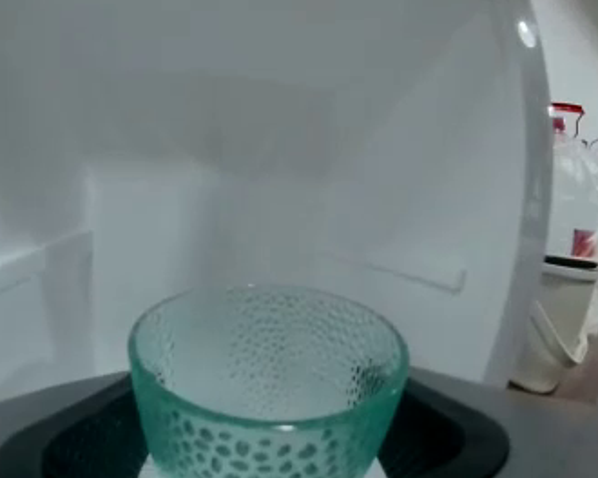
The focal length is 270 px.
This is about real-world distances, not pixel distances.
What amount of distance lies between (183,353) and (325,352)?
0.174 ft

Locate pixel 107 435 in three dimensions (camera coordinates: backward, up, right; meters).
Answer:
(-0.051, -0.053, -0.047)

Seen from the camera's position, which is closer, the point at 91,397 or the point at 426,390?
the point at 91,397

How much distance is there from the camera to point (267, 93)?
0.217m

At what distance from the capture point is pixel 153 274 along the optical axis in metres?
0.214

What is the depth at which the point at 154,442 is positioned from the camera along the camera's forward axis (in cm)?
5.5

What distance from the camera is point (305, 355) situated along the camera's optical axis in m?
0.104

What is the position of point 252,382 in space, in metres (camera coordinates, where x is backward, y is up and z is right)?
(-0.103, -0.059, -0.017)

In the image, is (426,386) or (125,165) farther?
(125,165)

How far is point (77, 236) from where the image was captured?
6.64 inches

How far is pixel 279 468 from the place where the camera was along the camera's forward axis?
48 mm

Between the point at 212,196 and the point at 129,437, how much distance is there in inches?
7.51

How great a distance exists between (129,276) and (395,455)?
0.225 m

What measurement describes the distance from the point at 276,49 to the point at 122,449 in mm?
260

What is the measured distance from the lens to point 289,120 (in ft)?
0.755

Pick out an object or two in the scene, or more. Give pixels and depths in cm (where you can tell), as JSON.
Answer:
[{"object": "open cabinet", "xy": [185, 143], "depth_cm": 20.5}, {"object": "green glass cup", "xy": [269, 433]}]

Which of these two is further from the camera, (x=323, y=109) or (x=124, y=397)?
(x=323, y=109)

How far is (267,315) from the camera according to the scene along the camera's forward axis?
102 mm
